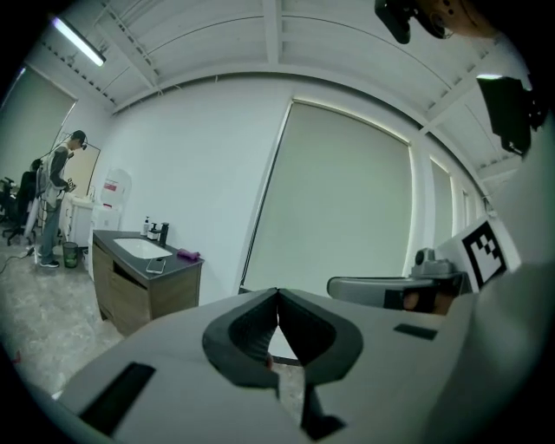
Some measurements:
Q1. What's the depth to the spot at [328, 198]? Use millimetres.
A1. 1096

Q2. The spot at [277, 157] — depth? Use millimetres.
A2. 1135

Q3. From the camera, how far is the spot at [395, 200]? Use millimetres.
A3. 1077

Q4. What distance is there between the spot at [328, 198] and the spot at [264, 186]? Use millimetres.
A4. 562

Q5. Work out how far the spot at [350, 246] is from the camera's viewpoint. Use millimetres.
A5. 1061

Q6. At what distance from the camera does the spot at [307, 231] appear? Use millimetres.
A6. 1081

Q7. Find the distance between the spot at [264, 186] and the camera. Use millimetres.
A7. 1105

